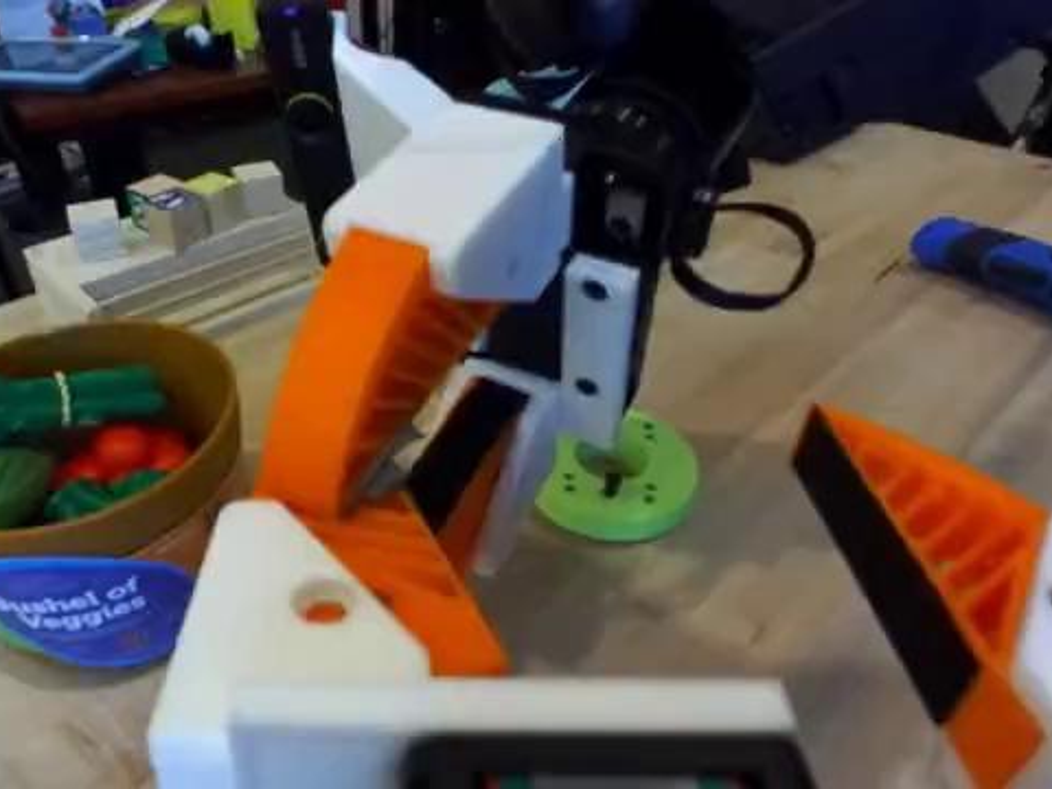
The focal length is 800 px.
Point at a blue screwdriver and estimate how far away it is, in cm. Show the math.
Position in the image: (1022, 270)
Endpoints: (1017, 304), (1038, 239)
Span in the image = sqrt((1038 - 1017)^2 + (304 - 239)^2) = 68 px
Actual span ≈ 4.5 cm
Distance = focal length * actual span / span in the image = 800 * 4.5 / 68 = 52.9 cm
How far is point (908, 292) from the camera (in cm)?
57.4
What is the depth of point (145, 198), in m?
0.535
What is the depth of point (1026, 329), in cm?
53.2
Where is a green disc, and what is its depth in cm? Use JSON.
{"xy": [616, 470], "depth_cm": 40.8}
